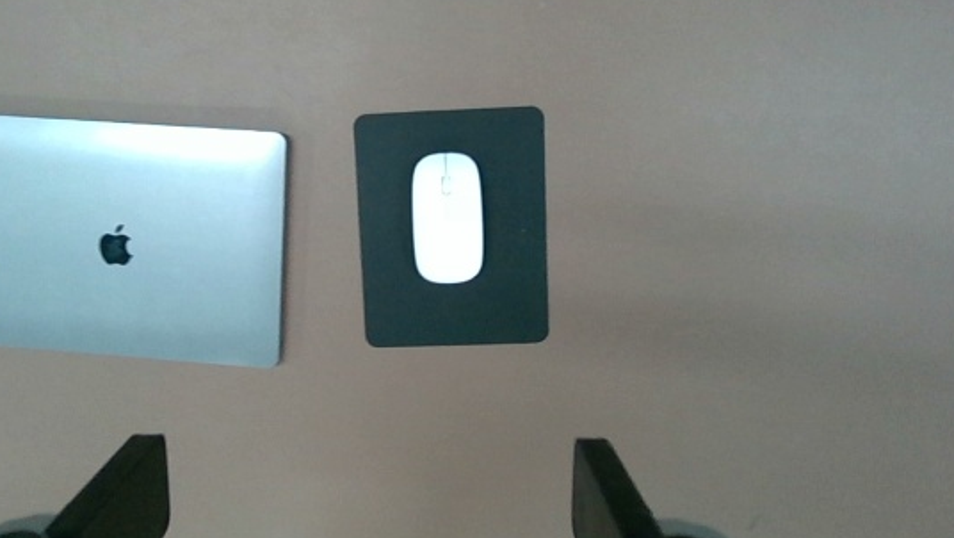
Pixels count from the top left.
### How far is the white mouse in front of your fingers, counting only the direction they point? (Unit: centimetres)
43 centimetres

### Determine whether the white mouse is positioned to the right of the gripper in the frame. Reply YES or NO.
YES

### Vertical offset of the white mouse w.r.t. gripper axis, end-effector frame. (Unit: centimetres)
Up 5 centimetres

